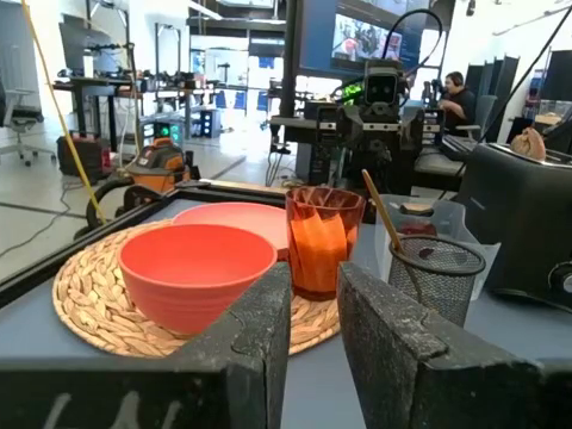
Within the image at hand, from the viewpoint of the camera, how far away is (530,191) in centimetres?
44.8

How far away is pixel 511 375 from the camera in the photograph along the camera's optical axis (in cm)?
3.8

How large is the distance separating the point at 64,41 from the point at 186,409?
4688 millimetres

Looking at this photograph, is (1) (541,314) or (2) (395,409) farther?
(1) (541,314)

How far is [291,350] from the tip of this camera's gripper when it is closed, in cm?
26.6

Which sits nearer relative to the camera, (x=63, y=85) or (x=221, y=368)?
(x=221, y=368)

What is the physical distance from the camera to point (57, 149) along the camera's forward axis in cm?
389.9

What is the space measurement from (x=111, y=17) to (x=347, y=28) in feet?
14.15

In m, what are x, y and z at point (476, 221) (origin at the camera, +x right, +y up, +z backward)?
(0.276, -0.010, -0.562)

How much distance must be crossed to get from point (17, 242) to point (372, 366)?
2.93 metres

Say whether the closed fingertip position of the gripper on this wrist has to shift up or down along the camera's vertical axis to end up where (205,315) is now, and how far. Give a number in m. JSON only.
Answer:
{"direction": "down", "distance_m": 0.062}

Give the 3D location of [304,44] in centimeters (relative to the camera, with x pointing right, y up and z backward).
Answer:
(4.7, 43.3, -98.5)

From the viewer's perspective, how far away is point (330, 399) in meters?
0.31

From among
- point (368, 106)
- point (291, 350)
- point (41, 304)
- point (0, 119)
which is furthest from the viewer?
point (0, 119)

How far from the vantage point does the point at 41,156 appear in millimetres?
4231

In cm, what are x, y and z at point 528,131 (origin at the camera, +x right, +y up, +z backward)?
(33.3, 11.4, -53.0)

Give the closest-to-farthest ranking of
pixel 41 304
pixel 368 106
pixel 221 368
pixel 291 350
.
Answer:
pixel 221 368
pixel 291 350
pixel 41 304
pixel 368 106

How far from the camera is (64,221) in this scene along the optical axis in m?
2.82

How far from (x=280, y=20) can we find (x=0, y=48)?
321.6cm

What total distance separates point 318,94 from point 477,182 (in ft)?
2.16

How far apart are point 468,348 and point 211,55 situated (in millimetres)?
5207

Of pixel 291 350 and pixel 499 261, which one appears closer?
pixel 291 350

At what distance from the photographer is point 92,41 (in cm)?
387.9

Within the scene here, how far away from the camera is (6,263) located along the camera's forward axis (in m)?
2.15

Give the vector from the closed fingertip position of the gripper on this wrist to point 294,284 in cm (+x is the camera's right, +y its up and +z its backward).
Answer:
(0.2, -6.0, -33.4)

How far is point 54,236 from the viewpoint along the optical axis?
8.411 feet

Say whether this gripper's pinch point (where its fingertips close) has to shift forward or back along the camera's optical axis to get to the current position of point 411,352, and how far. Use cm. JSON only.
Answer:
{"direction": "back", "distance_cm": 4.9}
